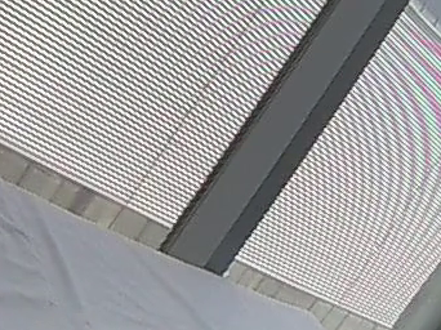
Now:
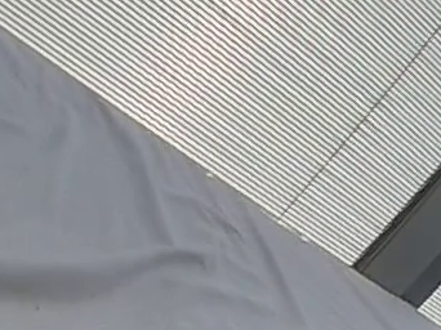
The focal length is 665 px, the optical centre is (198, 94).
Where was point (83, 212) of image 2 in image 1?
out of view
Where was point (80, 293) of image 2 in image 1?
out of view
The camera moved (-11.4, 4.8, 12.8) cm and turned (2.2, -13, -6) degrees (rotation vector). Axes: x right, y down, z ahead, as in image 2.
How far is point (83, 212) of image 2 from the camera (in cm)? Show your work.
Match in image 1: out of view, so can't triangulate
Depth by eye ≈ 59.7 cm
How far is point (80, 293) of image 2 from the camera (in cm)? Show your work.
Match in image 1: out of view, so can't triangulate
Depth by eye ≈ 47.0 cm
